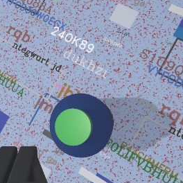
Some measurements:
(1) For this photo, is point (69, 39) or the bottle near (80, 125) closer to the camera?
Solution: Comparing point (69, 39) with the bottle near (80, 125), the nearer to the camera is the bottle near (80, 125).
(2) If I'm looking through this camera, how far away is point (175, 103) in cm?
Solution: The camera depth at point (175, 103) is 30.6 cm.
(3) How much distance separates the camera from point (56, 97) in cm?
Solution: The camera sees point (56, 97) at a depth of 32.2 cm.
